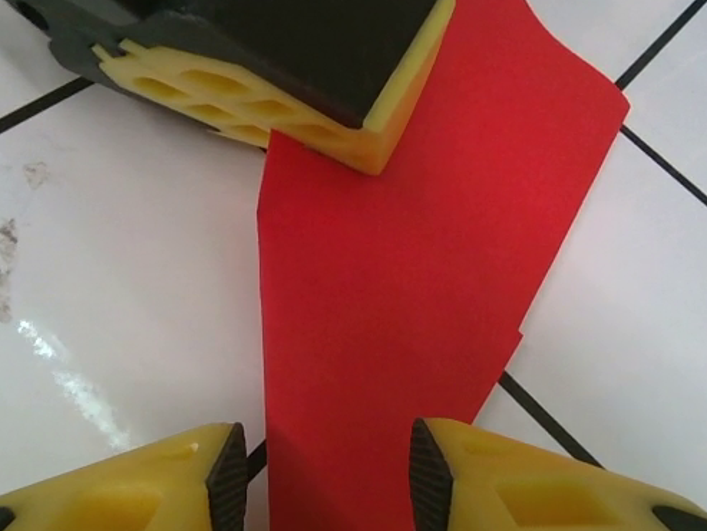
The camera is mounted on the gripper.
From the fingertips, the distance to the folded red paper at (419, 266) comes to 6.0 cm.
